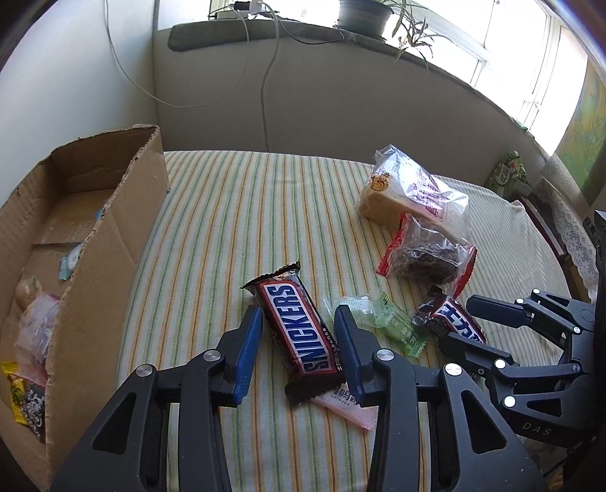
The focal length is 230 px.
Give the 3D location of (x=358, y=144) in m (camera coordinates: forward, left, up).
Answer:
(0.586, -0.167, 0.301)

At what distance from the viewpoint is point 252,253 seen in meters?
0.162

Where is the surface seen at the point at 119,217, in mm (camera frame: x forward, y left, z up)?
(101, 101, 19)

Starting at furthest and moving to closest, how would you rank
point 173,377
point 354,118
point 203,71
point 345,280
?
point 354,118 → point 203,71 → point 345,280 → point 173,377

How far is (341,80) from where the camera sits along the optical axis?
444mm

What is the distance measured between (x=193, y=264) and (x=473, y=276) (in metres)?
0.250

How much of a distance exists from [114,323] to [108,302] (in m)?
0.015

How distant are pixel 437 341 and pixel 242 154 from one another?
26.2cm

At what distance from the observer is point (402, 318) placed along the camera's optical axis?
0.143 metres

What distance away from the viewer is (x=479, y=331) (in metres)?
0.127

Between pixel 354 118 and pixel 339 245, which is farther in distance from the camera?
pixel 354 118

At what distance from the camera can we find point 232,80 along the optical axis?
1.397ft

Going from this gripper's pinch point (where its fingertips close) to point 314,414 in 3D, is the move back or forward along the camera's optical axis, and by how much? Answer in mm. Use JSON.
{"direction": "back", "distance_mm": 29}

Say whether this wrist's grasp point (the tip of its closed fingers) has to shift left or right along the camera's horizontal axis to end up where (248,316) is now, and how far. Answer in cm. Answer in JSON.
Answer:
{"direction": "left", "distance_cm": 2.4}

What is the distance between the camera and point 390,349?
0.134 meters

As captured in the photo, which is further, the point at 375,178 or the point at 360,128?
the point at 360,128

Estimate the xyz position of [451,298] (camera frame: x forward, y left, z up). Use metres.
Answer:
(0.141, -0.111, -0.034)

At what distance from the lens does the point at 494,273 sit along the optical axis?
0.627 ft

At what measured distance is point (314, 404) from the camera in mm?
106

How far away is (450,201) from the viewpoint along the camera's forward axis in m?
0.189

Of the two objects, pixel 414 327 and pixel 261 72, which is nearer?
pixel 414 327

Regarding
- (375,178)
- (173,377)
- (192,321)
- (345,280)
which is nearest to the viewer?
(173,377)

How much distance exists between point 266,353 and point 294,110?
1.834ft

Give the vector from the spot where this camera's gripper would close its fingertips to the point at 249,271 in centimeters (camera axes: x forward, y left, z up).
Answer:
(2.2, 3.3, 2.2)

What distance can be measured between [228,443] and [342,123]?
0.644m

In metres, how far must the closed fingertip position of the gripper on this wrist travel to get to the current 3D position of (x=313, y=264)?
0.045

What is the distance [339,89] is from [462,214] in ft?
1.504
